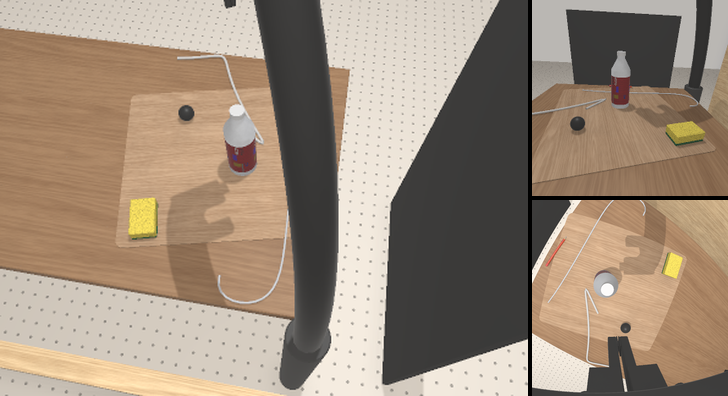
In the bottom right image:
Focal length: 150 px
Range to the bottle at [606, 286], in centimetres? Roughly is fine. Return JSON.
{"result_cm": 35}
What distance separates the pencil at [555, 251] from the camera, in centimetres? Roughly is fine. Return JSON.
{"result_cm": 48}
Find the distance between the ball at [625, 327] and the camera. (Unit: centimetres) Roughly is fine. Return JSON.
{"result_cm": 56}
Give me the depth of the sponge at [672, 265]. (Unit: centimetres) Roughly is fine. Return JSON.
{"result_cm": 55}
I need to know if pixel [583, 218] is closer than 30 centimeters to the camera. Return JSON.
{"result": false}
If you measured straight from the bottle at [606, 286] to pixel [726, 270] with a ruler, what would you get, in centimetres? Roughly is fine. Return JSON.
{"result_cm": 100}
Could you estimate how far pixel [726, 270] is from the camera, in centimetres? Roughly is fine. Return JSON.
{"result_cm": 97}
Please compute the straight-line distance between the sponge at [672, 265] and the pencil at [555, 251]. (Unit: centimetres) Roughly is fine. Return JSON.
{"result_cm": 42}
